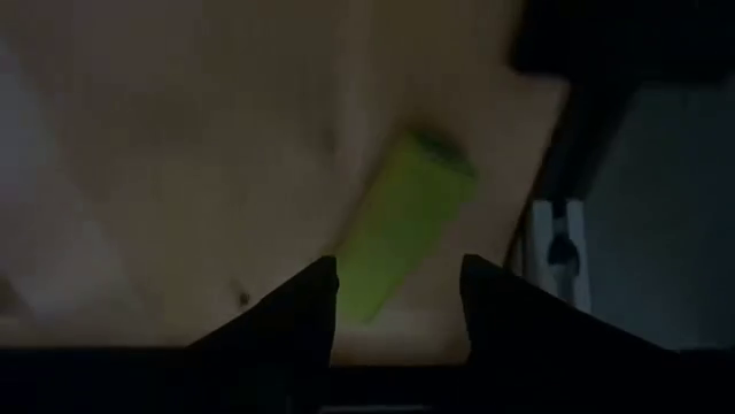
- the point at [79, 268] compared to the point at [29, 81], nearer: the point at [29, 81]
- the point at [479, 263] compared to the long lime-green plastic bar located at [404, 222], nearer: the point at [479, 263]
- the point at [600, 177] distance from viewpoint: 12.5 centimeters
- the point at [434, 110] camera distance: 11.0 centimeters
